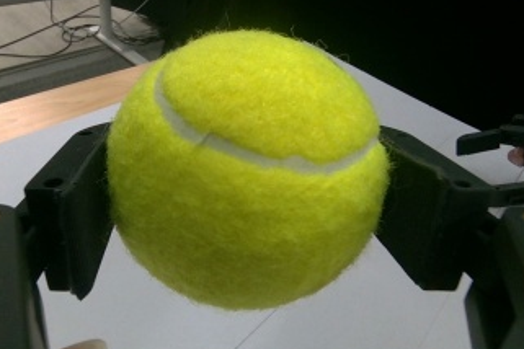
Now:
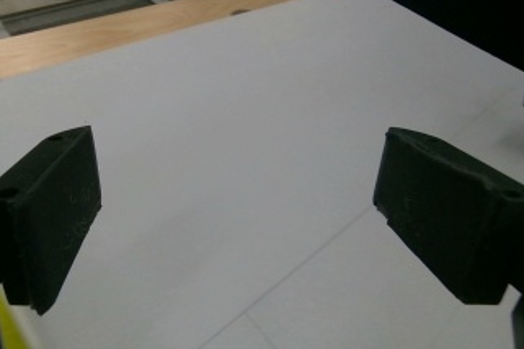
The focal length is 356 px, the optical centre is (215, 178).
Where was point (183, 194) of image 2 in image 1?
[121, 274]
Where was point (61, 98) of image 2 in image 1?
[3, 179]
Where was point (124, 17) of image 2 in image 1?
[78, 88]
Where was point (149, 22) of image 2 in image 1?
[102, 91]
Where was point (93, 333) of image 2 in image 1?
out of view
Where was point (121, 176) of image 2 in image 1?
hidden
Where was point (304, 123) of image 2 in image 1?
hidden
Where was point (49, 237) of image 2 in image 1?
on the gripper
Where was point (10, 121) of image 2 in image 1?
out of view
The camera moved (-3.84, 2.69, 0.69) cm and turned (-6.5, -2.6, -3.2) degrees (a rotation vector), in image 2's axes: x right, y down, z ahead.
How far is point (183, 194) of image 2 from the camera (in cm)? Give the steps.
In image 1: (121, 274)
Lens distortion: small
Without the rotation = (121, 274) rotated by (6.5, 2.6, 3.2) degrees = (136, 226)
Disparity in x = 136 - 183 = -47 px
Pixels from centre = 136 - 215 = -79 px
Depth = (focal length * move right - pixels from centre * move ahead) / disparity = (356 * (-3.84) - (-79) * 0.69) / (-47) = (-1367.04 - (-54.51)) / (-47) = -1312.53 / (-47) = 27.9 cm
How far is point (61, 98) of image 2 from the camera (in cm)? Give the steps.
In image 1: (3, 179)
Lens distortion: small
Without the rotation = (3, 179) rotated by (6.5, 2.6, 3.2) degrees = (24, 128)
Disparity in x = 24 - 61 = -37 px
Pixels from centre = 24 - 215 = -191 px
Depth = (focal length * move right - pixels from centre * move ahead) / disparity = (356 * (-3.84) - (-191) * 0.69) / (-37) = (-1367.04 - (-131.79)) / (-37) = -1235.25 / (-37) = 33.4 cm
